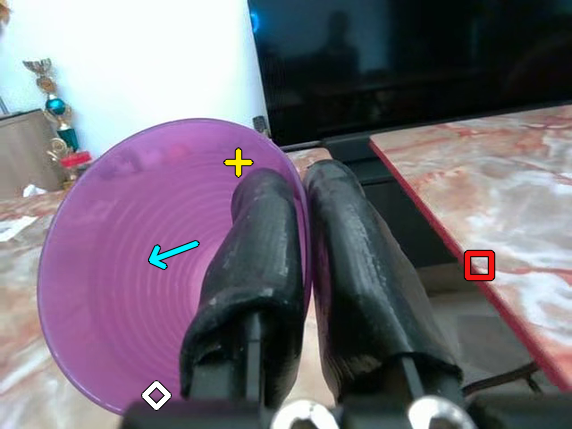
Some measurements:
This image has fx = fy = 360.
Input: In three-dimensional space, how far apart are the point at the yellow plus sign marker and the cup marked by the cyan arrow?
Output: 4.7cm
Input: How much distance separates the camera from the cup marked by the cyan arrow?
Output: 12.6cm
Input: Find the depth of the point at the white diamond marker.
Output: 9.1cm
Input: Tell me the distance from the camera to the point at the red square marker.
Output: 33.8cm
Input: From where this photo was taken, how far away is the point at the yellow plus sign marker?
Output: 11.5cm
